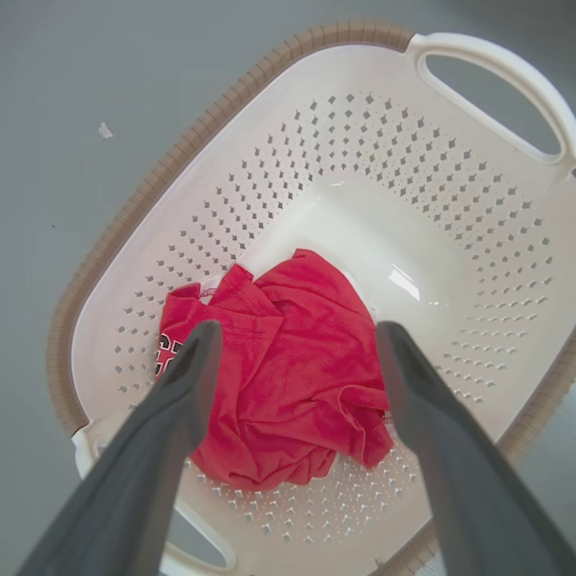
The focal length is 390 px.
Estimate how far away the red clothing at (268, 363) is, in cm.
29.6
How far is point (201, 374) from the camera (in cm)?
8.9
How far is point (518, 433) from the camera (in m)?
0.181
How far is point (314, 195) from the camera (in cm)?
35.4
